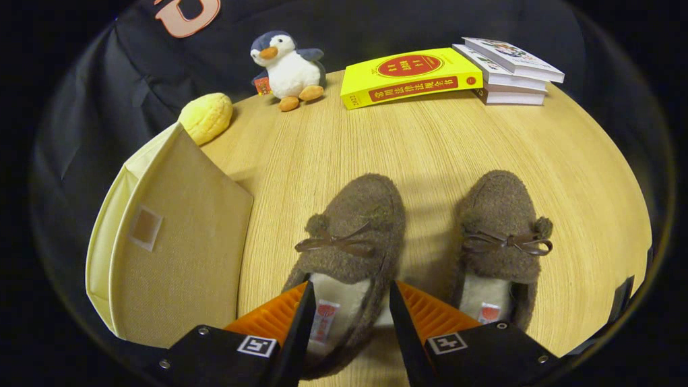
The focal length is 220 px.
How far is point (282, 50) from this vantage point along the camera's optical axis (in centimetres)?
36.6

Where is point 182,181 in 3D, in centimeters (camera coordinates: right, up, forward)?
(-17.3, 1.5, 19.0)

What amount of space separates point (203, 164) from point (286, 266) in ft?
0.576

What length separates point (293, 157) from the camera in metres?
0.366

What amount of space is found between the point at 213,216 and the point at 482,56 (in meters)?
0.598

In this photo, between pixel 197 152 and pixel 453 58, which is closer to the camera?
pixel 197 152

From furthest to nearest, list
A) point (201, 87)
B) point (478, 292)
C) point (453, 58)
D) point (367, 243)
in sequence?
point (201, 87) > point (453, 58) > point (367, 243) > point (478, 292)

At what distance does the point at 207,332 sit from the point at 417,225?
0.225 metres

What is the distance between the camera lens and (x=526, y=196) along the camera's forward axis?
151mm

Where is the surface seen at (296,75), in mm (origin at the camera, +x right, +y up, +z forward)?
(-105, 297, 412)

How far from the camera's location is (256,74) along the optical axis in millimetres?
664

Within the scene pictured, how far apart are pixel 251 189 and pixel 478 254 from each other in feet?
1.113

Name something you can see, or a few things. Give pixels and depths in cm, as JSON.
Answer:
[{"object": "round wooden table", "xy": [426, 147], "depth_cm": 29.5}, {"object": "yellow bun-shaped toy", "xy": [206, 116], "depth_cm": 45.8}, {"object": "storage box", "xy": [174, 242], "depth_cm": 16.3}, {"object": "plush penguin", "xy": [287, 69], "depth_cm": 40.4}, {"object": "thick yellow book", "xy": [410, 77], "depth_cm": 33.0}]

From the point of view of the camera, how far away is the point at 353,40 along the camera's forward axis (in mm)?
500

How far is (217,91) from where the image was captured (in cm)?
73.9

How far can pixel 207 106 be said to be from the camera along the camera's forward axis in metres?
0.451

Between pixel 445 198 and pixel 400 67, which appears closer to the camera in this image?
pixel 445 198

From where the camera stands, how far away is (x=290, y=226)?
0.282 meters
